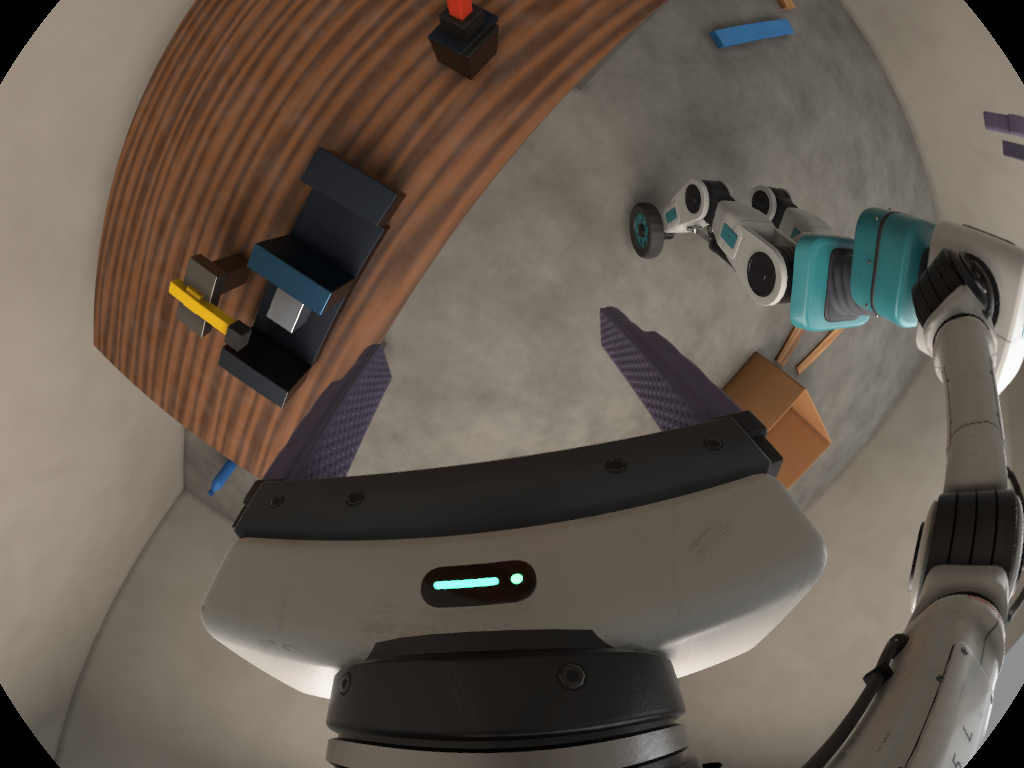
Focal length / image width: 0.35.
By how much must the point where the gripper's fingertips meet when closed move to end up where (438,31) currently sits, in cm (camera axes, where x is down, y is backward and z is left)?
(-37.3, -5.0, 7.1)

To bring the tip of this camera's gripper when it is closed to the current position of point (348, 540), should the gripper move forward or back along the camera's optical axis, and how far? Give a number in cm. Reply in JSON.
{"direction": "back", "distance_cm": 14.1}

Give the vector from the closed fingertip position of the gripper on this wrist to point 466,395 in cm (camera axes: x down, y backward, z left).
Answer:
(7.4, -133.8, 18.6)

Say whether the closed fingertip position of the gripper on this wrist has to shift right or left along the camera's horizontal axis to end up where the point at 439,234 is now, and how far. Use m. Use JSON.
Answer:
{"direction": "left", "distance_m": 0.091}

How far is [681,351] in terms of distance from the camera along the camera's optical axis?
59.30 inches

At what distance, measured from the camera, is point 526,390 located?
1.551 m

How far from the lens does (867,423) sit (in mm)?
1928

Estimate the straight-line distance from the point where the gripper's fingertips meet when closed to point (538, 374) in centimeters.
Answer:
131.7

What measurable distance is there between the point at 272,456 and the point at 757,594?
83.1cm

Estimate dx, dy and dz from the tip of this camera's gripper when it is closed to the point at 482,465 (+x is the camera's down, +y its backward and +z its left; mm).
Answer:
(42, 128, -5)

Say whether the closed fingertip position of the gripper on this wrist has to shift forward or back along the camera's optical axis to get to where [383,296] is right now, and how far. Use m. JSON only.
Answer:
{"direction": "forward", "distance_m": 0.302}

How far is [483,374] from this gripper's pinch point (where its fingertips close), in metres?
1.299

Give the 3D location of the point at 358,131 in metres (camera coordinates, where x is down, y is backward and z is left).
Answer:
(-0.357, -0.385, 0.217)

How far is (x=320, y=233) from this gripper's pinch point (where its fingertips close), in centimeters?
38.8

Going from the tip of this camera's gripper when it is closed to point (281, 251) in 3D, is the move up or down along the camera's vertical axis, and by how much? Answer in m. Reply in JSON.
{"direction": "up", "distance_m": 0.146}

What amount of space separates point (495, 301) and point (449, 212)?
2.951 feet

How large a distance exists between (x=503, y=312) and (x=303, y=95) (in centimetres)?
108.2

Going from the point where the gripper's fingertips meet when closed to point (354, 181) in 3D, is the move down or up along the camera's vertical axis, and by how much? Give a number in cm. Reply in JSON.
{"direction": "up", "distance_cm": 22.1}

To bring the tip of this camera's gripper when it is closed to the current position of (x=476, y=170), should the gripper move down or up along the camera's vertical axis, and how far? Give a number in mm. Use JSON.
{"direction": "up", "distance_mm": 270}

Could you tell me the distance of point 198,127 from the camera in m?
0.321
